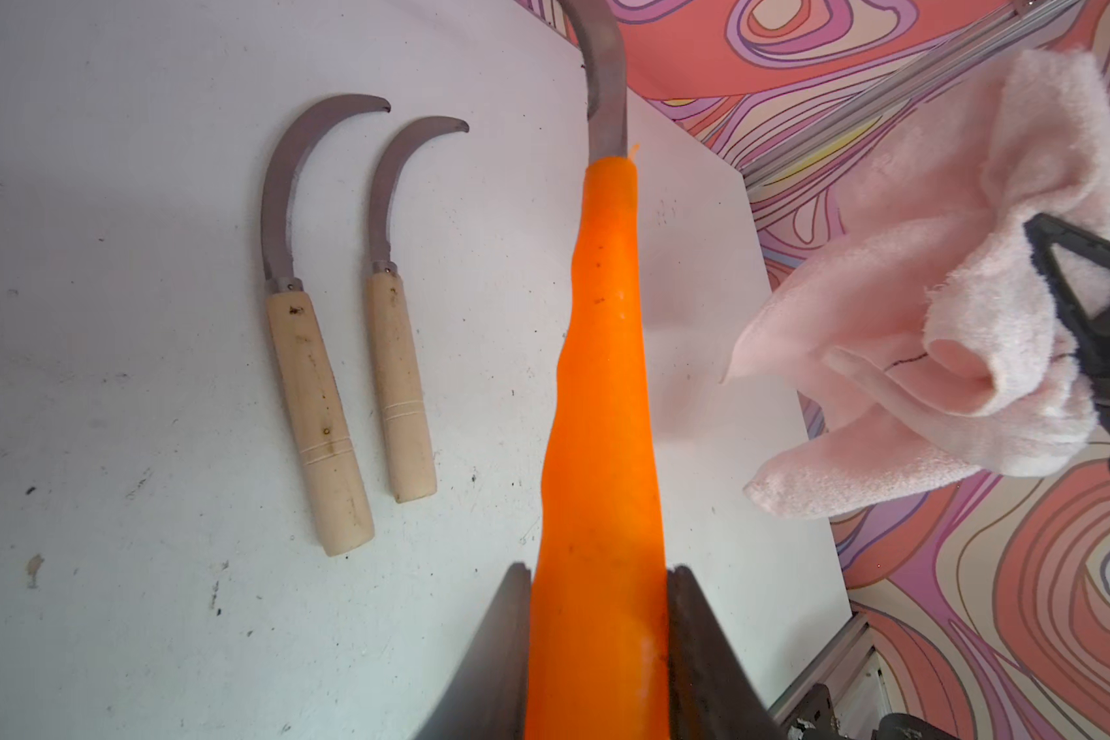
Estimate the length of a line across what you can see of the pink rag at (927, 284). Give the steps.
Actual span ≈ 20.5 cm
Edges: (902, 121), (958, 479)
Span in pixels = √((958 − 902)² + (479 − 121)²) = 362 px
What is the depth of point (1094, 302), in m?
0.227
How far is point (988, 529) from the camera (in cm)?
57.9
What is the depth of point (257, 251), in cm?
23.8
